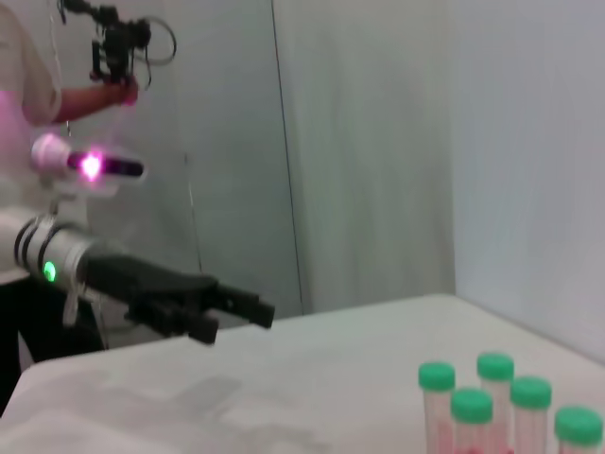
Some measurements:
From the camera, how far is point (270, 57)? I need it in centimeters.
About 223.0 cm.
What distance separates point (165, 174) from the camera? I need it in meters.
About 2.161 m.
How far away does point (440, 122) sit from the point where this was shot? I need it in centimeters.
About 116.2 cm.
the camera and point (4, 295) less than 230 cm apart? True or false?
True.
